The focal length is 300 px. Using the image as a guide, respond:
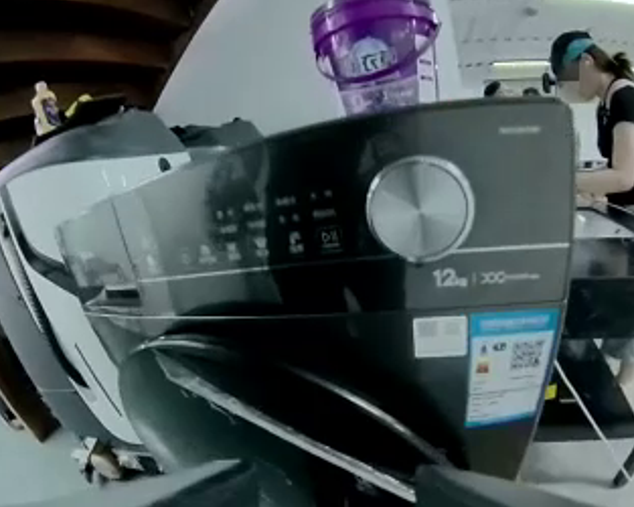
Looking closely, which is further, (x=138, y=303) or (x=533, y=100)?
(x=138, y=303)

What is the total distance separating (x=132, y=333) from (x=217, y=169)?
0.838 ft

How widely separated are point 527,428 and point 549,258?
16.5 cm

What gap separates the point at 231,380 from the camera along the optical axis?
23.9 centimetres

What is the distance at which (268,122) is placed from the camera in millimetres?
1658

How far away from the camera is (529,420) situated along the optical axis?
0.210 meters

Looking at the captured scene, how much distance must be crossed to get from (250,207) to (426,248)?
12.9cm

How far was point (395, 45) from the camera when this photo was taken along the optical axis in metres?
0.334

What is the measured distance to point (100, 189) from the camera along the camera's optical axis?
2.006ft

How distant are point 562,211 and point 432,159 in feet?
0.302

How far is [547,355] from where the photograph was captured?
7.51 inches

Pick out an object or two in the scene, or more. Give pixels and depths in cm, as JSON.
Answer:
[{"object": "round silver knob", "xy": [420, 209], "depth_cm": 17.9}]

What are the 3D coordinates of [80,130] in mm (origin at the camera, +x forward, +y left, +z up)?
(610, 534, 298)

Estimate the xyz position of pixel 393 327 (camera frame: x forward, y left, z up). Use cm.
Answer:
(21.8, -5.7, -5.4)

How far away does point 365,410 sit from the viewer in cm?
20.2

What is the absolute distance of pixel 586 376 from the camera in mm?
758

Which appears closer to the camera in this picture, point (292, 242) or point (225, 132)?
point (292, 242)

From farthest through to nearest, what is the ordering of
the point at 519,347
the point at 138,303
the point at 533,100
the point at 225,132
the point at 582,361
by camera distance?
the point at 225,132
the point at 582,361
the point at 138,303
the point at 519,347
the point at 533,100
